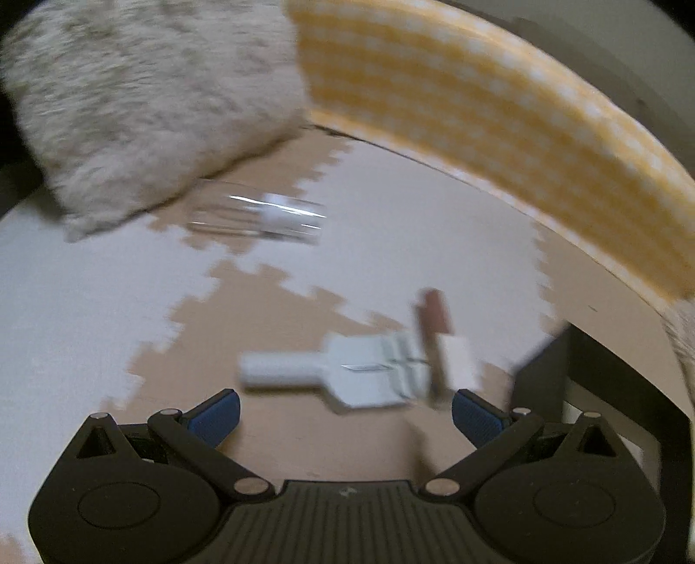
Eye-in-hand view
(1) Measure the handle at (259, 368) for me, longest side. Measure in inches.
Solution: close to 2 inches
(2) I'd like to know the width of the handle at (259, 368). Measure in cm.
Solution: The handle at (259, 368): about 2 centimeters.
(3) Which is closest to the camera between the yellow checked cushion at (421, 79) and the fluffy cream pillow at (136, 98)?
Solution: The fluffy cream pillow is nearer the lens.
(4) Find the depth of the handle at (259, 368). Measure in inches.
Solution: 7 inches.
